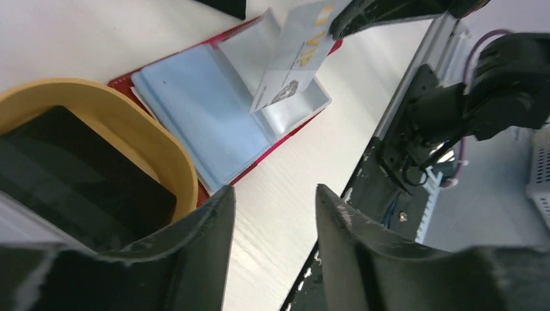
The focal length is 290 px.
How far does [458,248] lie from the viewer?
0.376 meters

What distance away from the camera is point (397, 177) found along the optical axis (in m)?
0.322

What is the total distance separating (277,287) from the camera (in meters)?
0.225

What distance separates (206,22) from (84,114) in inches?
4.86

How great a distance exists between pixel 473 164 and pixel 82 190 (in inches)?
20.11

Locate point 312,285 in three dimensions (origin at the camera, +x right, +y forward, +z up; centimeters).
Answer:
(3.2, 24.2, -11.1)

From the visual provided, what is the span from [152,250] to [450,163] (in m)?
0.423

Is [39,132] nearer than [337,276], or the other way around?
[337,276]

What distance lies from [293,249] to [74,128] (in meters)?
0.177

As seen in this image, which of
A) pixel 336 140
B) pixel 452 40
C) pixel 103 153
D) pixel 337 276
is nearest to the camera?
pixel 337 276

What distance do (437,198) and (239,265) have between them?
288mm

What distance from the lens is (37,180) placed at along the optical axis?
0.134 metres

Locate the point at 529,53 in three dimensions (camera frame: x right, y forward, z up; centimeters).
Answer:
(23.2, 25.4, 9.3)

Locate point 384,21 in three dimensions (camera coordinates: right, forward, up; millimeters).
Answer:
(65, 167, 80)

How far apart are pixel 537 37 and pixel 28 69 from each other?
0.406 m

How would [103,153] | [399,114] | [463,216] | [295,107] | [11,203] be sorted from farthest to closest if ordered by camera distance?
1. [463,216]
2. [399,114]
3. [295,107]
4. [103,153]
5. [11,203]

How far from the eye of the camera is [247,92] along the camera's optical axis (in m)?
0.230

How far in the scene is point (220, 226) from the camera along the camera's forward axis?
0.353 ft

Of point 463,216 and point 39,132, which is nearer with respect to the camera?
point 39,132

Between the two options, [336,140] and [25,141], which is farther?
[336,140]

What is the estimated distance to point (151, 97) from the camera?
188 mm

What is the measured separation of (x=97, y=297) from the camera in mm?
41

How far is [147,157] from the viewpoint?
0.177 m
